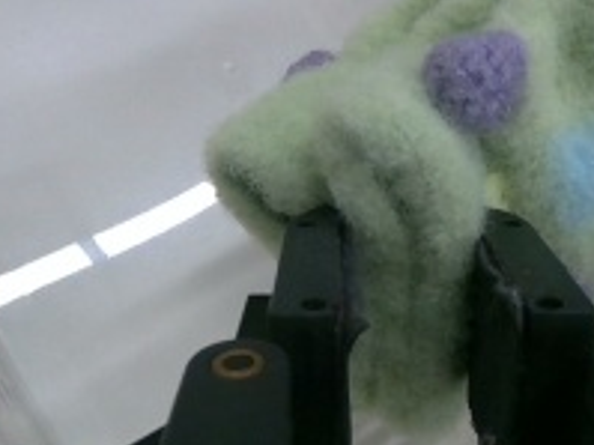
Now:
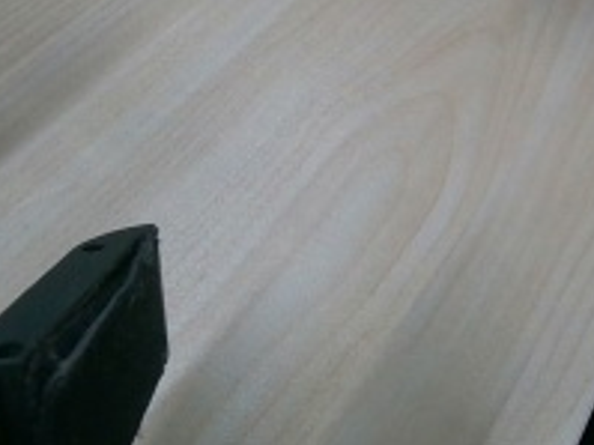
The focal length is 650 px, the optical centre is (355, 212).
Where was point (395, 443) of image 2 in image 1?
out of view
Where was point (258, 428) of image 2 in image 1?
out of view
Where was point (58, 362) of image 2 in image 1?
on the gripper
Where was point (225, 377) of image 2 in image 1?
out of view
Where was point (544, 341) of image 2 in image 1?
out of view
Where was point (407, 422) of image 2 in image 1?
out of view
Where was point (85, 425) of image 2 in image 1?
on the gripper
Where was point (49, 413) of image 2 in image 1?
on the gripper
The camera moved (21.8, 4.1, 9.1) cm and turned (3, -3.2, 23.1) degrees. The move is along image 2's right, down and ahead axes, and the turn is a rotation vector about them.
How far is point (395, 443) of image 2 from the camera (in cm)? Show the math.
Match in image 1: out of view, so can't triangulate
Depth ~ 12.0 cm
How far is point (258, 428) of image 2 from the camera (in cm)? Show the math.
Match in image 1: out of view, so can't triangulate
Depth ~ 11.7 cm
